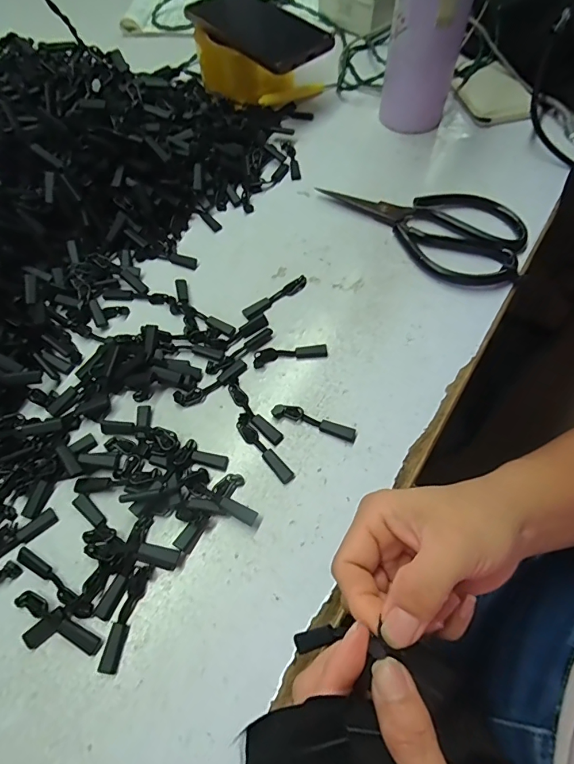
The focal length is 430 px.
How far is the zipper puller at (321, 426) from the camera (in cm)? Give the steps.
Endpoints: (272, 408), (356, 436)
True size ≈ 6.0 cm
Size in the image = √((356 − 272)² + (436 − 408)²) = 89 px
Depth = focal length × true size ÷ size in the image = 430 × 6.0 ÷ 89 = 29.0 cm
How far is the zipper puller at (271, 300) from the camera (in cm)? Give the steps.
Endpoints: (243, 316), (306, 280)
True size ≈ 5.8 cm
Size in the image = √((306 − 243)² + (316 − 280)²) = 73 px
Depth = focal length × true size ÷ size in the image = 430 × 5.8 ÷ 73 = 34.2 cm
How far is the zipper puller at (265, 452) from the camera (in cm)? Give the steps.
Endpoints: (238, 418), (289, 482)
True size ≈ 5.5 cm
Size in the image = √((289 − 238)² + (482 − 418)²) = 82 px
Depth = focal length × true size ÷ size in the image = 430 × 5.5 ÷ 82 = 28.8 cm
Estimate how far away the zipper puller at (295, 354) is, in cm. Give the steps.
Endpoints: (253, 361), (327, 349)
True size ≈ 5.6 cm
Size in the image = √((327 − 253)² + (361 − 349)²) = 75 px
Depth = focal length × true size ÷ size in the image = 430 × 5.6 ÷ 75 = 32.1 cm
